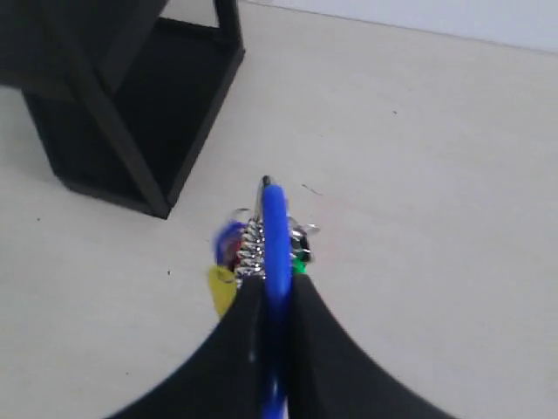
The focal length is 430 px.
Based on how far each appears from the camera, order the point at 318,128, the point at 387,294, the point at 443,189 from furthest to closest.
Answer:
the point at 318,128 → the point at 443,189 → the point at 387,294

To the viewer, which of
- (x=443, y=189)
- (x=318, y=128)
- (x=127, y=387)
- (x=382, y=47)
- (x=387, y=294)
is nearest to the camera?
(x=127, y=387)

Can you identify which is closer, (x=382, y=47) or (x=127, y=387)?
(x=127, y=387)

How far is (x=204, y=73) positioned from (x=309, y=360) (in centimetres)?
42.1

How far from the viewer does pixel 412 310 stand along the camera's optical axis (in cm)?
35.1

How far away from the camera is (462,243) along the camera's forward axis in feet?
1.240

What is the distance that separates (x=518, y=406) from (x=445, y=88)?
0.994 ft

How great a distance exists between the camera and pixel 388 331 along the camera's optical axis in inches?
13.54

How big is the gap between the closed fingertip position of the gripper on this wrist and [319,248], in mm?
261

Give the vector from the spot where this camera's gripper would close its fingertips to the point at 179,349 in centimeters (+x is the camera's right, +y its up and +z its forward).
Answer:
(-7.7, -9.2, 21.9)

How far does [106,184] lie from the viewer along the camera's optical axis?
391mm

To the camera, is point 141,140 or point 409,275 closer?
point 409,275

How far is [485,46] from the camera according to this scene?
0.487 metres

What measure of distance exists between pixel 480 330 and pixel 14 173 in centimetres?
44.3

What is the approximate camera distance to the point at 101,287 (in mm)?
364

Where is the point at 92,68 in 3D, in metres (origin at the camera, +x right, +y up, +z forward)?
(-0.101, 0.068, 0.238)

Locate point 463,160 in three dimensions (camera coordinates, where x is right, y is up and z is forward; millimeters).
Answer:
(180, 31, 419)

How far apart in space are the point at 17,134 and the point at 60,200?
0.100m

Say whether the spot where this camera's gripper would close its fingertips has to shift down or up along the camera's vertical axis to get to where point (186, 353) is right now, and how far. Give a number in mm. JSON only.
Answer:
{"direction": "down", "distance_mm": 94}

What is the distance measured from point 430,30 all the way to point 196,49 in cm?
26.3

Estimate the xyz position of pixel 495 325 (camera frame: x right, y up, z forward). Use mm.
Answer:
(173, -106, 345)

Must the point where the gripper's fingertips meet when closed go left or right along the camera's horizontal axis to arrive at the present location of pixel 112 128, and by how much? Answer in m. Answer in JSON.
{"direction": "left", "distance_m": 0.104}

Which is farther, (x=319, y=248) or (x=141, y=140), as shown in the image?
(x=141, y=140)

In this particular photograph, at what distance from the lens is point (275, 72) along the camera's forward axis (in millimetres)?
479

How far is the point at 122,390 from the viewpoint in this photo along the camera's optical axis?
1.068ft

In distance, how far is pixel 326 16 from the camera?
0.519 m

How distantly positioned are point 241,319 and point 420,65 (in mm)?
452
